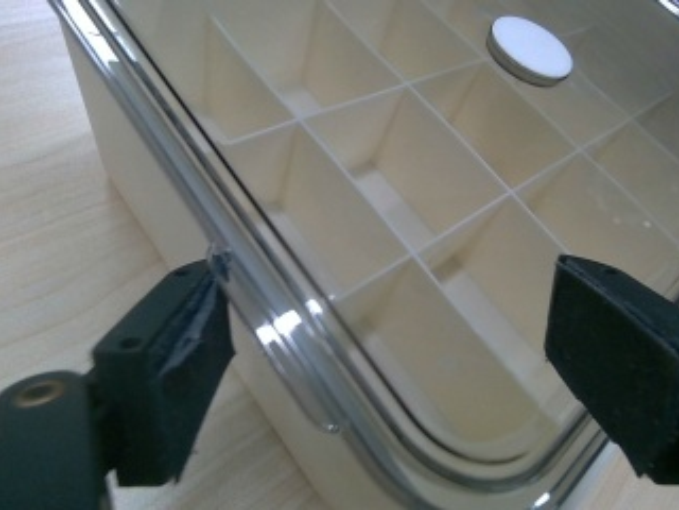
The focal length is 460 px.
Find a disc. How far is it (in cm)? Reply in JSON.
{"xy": [529, 52], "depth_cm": 17.8}
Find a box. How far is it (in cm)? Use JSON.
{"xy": [404, 160], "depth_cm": 21.1}
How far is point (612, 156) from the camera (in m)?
0.25
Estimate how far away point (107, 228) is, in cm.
17.3
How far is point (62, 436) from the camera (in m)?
0.05
